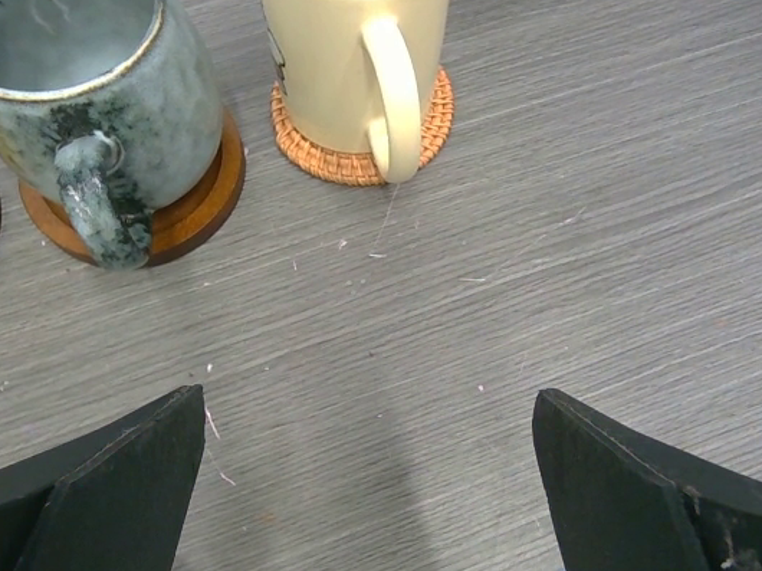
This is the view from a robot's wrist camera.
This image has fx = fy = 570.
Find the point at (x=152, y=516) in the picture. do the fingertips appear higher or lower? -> Higher.
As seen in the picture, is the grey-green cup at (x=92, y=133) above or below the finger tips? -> Above.
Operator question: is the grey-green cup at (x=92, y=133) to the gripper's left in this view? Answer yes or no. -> Yes.
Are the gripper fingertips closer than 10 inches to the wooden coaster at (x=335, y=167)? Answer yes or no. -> Yes.
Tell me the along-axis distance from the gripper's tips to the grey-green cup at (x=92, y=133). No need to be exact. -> Roughly 4 inches.
